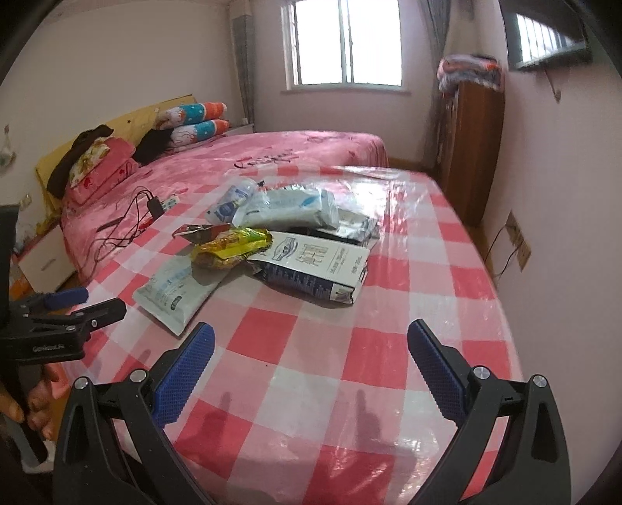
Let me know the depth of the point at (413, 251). 29.1 centimetres
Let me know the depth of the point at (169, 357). 7.5 centimetres
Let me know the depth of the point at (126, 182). 127.1 centimetres
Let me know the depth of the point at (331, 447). 12.9 centimetres
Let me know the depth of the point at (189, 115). 165.5 centimetres
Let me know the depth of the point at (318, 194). 32.7 centimetres
